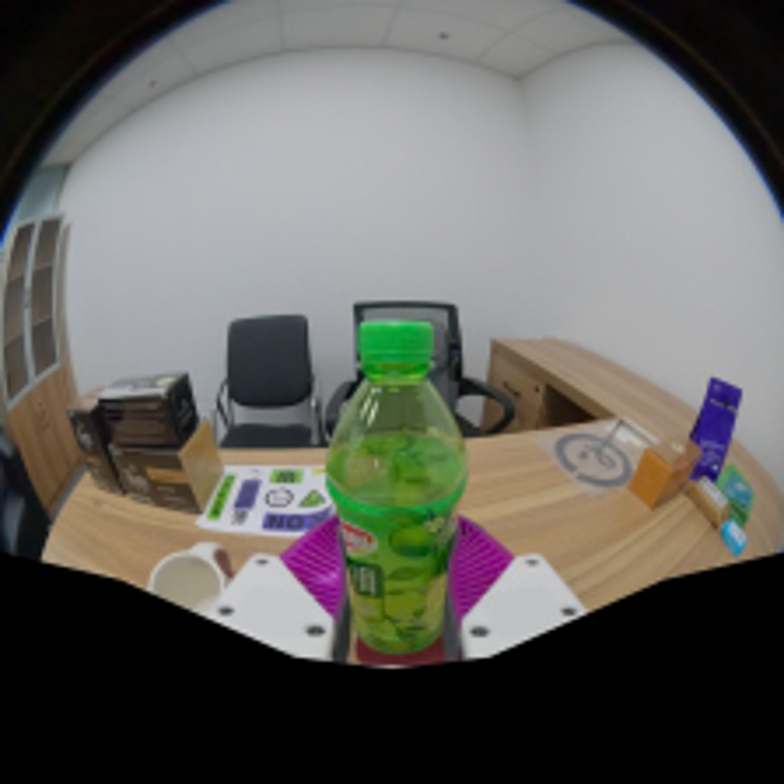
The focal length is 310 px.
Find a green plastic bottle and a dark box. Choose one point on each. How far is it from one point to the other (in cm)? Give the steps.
Green plastic bottle: at (397, 491), depth ≈ 9.1 cm
Dark box: at (141, 428), depth ≈ 26.4 cm
Difference across the image ≈ 29.9 cm
Depth difference = 26.4 - 9.1 = 17.3 cm
Distance = sqrt(difference across the image^2 + depth difference^2) = sqrt(29.9^2 + 17.3^2) = 34.5 cm
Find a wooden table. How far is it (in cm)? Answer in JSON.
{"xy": [561, 526], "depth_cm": 30.9}
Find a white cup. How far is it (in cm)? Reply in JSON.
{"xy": [183, 579], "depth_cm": 17.0}
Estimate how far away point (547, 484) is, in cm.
38.9
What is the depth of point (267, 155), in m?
1.091
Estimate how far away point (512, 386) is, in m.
1.114
